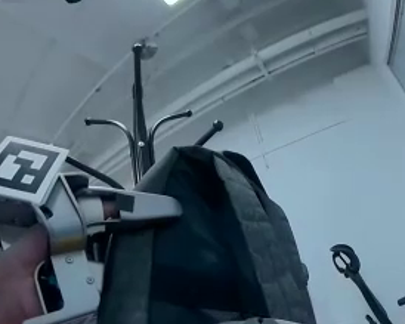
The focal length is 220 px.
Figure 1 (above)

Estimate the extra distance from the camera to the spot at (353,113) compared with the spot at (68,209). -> From the camera, the spot at (353,113) is more distant than the spot at (68,209) by 1.48 m.
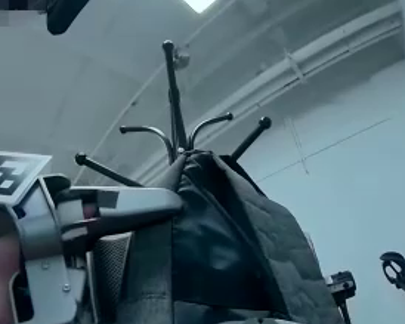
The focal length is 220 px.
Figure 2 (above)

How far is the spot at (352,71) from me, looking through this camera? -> The spot at (352,71) appears at a camera distance of 1.74 m.
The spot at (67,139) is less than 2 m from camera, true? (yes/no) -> No.
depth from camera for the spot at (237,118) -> Looking through the camera, the spot at (237,118) is about 2.18 m away.
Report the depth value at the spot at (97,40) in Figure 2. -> The image puts the spot at (97,40) in Figure 2 at a depth of 2.23 m.
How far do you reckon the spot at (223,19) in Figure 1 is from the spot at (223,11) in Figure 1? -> The estimated distance from the spot at (223,11) in Figure 1 to the spot at (223,19) in Figure 1 is 0.09 m.
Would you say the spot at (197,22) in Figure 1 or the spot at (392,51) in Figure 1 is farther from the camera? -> Seen from the camera, of the spot at (197,22) in Figure 1 and the spot at (392,51) in Figure 1 the further one is the spot at (197,22) in Figure 1.
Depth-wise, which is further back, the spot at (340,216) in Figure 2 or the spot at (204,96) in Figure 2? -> Seen from the camera, of the spot at (340,216) in Figure 2 and the spot at (204,96) in Figure 2 the further one is the spot at (204,96) in Figure 2.
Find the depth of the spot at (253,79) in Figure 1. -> From the lens, the spot at (253,79) in Figure 1 is about 1.93 m away.
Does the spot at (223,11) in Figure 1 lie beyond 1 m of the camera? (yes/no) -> Yes.
